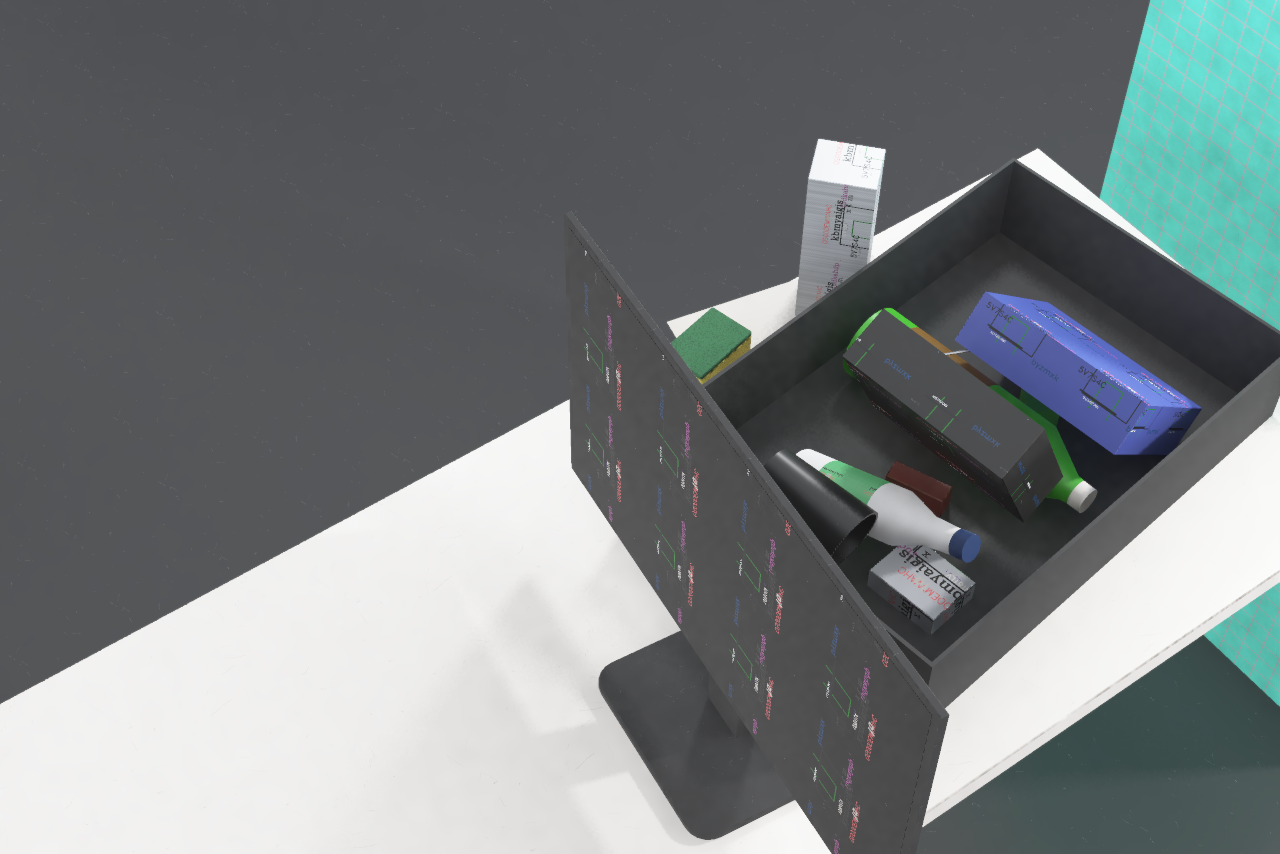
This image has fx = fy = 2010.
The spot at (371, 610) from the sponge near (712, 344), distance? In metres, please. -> Around 0.49 meters.
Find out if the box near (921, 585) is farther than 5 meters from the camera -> Nope.
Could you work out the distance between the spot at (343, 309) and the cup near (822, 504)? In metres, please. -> Around 1.60 meters.
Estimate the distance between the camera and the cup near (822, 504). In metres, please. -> Around 2.01 meters.
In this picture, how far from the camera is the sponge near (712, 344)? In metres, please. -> Around 2.27 meters.
